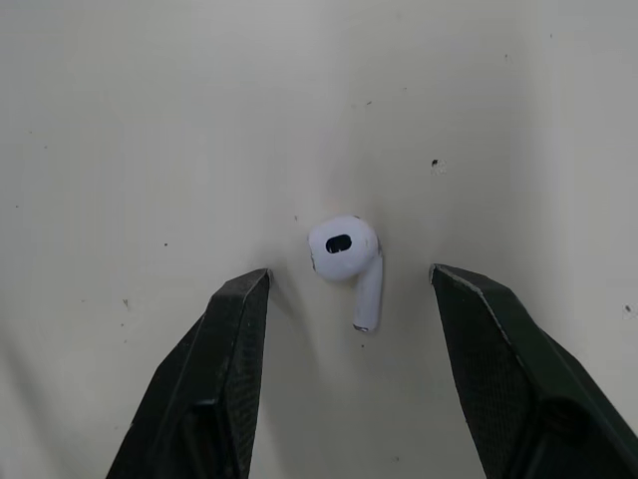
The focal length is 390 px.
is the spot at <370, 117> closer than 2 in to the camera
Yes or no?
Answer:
No.
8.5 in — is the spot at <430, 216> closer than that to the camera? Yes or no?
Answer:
Yes.
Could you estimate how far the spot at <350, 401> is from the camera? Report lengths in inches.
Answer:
Around 4.3 in.
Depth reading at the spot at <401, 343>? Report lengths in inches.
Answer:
Around 4.2 in.
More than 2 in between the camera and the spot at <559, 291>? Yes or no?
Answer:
Yes.
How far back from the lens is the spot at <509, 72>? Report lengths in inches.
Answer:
Around 3.7 in.
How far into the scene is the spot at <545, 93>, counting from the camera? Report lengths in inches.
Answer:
Around 3.7 in.
